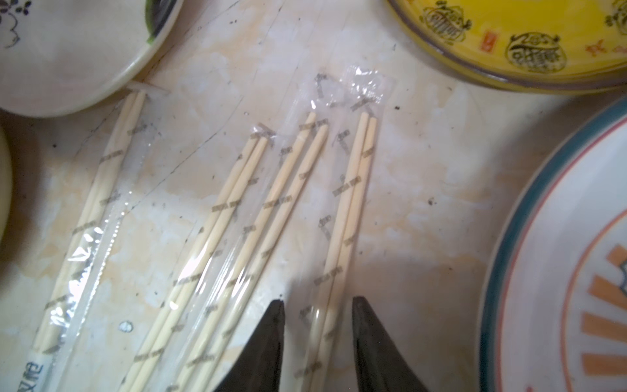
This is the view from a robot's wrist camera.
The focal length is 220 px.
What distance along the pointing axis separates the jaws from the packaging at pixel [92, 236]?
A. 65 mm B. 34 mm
B
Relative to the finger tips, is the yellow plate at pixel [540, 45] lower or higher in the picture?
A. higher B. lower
A
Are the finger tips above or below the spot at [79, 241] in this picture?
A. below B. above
A
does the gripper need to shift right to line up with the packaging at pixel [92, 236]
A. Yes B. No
B
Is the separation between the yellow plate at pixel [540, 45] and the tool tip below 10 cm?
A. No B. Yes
A
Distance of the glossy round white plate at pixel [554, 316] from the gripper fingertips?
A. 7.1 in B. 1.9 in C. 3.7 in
C
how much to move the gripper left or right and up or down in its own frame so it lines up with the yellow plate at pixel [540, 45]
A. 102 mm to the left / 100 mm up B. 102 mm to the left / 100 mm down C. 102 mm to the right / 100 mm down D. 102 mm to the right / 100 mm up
D
